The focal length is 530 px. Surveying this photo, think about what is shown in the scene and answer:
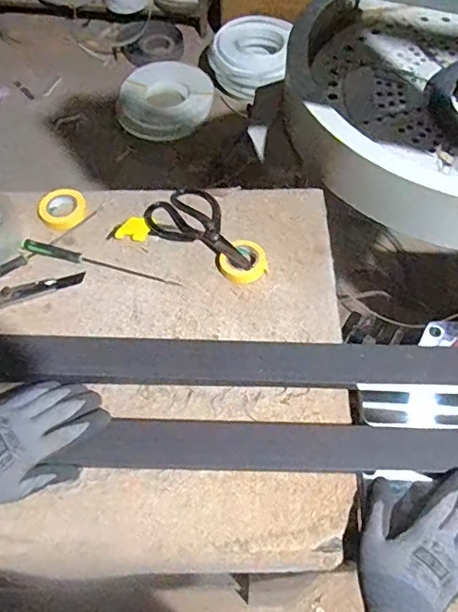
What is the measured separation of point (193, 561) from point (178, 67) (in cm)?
204.6

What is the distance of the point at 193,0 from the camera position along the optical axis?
2354 mm

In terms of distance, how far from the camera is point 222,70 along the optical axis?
2232 mm

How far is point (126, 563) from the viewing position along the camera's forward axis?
56.2cm

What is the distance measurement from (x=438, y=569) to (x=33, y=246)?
0.631m

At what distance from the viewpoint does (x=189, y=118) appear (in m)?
2.237

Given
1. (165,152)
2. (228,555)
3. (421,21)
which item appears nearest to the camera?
(228,555)

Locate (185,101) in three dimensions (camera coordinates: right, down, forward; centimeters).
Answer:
(-18.3, -86.1, 222.1)

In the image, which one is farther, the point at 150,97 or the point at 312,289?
the point at 150,97

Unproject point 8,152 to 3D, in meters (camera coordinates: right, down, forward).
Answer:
(-0.927, -0.651, 2.269)

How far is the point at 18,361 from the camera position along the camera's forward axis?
609 millimetres

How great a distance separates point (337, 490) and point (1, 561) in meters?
0.358

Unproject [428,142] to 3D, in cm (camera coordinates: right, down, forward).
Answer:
(32.6, -26.6, 84.6)

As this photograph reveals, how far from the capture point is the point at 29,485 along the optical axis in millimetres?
573

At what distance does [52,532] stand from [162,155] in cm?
182.3

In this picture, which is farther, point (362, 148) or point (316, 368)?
point (362, 148)

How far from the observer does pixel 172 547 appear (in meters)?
0.563

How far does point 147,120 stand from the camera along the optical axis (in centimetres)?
215.6

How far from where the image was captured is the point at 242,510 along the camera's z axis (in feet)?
1.887

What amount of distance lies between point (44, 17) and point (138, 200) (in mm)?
2099

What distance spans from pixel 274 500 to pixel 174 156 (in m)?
1.806

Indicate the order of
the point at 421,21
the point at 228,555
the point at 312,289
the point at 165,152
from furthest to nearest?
the point at 165,152
the point at 421,21
the point at 312,289
the point at 228,555

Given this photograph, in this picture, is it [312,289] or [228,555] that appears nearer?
[228,555]
